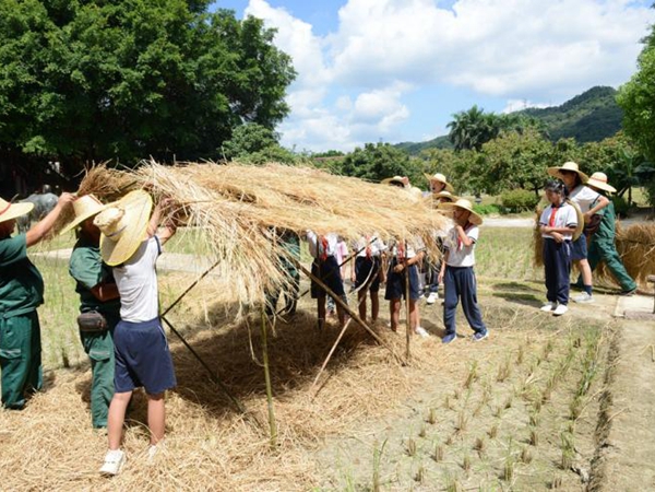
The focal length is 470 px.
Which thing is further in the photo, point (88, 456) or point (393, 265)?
point (393, 265)

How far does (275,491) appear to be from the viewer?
2745mm

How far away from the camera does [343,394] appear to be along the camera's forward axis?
398 centimetres

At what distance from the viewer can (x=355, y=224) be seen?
11.0ft

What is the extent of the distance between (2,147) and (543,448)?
2577cm

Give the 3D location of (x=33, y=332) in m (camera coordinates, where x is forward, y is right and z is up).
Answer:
(3.49, -2.23, -0.66)

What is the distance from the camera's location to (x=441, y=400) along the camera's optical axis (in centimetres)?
405

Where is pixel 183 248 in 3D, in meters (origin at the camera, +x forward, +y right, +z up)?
(3.11, -0.96, -0.02)

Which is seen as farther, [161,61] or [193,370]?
[161,61]

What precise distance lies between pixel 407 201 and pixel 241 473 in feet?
9.14

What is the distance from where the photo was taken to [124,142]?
2004cm

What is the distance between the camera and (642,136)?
1960cm

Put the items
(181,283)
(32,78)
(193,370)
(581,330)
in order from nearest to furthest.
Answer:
(193,370) → (581,330) → (181,283) → (32,78)

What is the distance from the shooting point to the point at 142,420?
3.50 meters

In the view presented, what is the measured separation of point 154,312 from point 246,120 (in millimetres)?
26168

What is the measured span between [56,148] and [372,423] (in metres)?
19.8

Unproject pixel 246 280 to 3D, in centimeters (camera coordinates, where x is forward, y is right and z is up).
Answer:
(268, -47, -20)

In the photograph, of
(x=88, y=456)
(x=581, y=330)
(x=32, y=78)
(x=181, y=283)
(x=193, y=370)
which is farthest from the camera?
(x=32, y=78)

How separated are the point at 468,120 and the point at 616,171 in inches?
1494

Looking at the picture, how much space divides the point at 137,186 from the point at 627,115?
73.2ft

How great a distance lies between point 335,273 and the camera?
5241mm

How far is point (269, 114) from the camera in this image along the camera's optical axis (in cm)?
2742

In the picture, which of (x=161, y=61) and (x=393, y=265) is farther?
(x=161, y=61)
